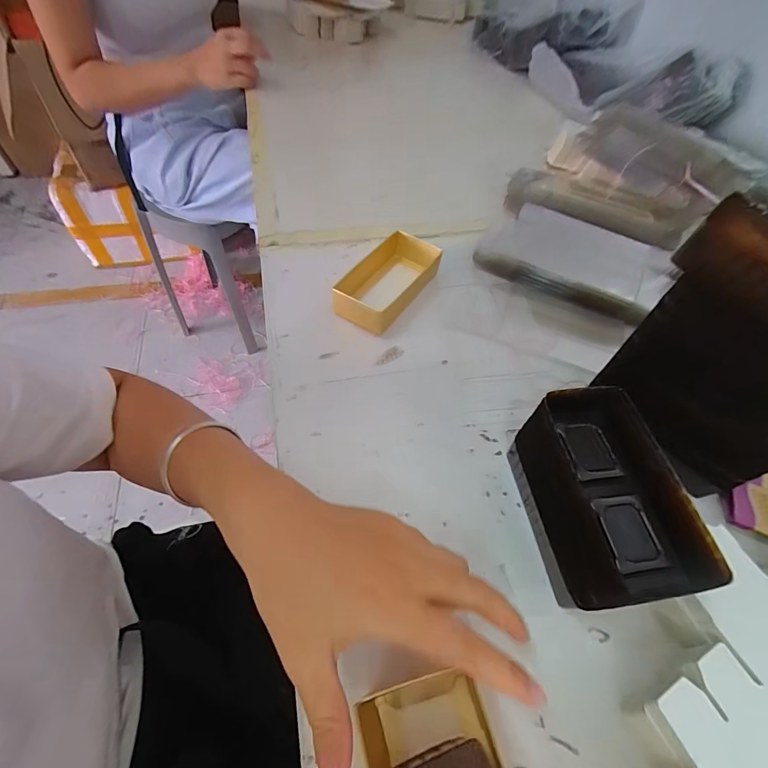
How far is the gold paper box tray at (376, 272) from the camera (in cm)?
38.5
